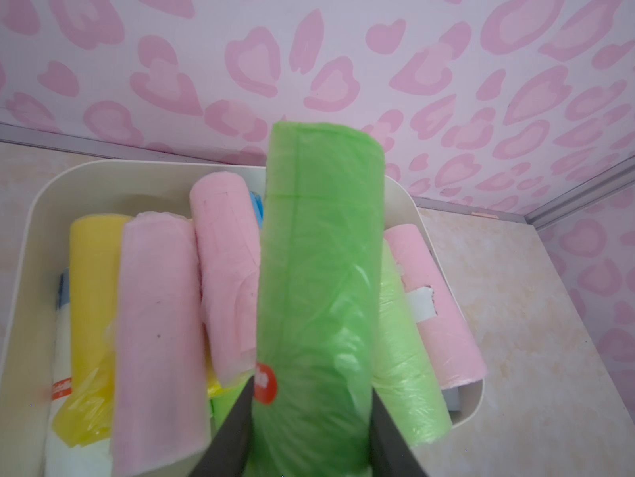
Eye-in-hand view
farther from camera: the round orange sticker at pixel <266, 383> or the pale green roll at pixel <405, 351>? Answer: pale green roll
what is distance between the yellow roll at pixel <94, 289> and the round orange sticker at pixel <266, 383>
Answer in centimetres. Answer: 17.0
Along the viewing direction, how far away is the point at <233, 291>, in centimetres? Answer: 15.7
Between the yellow roll at pixel <94, 289> and the point at <68, 215>, which is nearer the lens? Answer: yellow roll at pixel <94, 289>
